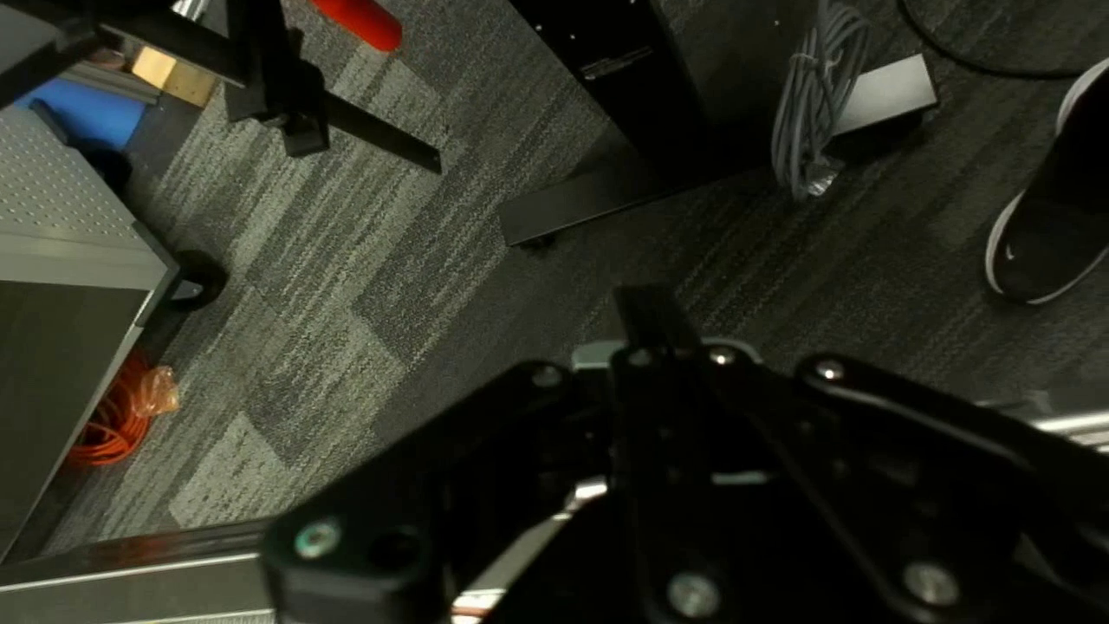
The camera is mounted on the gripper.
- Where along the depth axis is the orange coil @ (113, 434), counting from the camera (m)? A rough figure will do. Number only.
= 1.38
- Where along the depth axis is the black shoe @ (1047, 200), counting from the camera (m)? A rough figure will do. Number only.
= 0.83
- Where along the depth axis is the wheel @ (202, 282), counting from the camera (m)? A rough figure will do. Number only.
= 1.30
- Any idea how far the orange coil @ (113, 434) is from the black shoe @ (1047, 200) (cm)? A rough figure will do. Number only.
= 174
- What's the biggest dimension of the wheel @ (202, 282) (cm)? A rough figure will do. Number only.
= 13
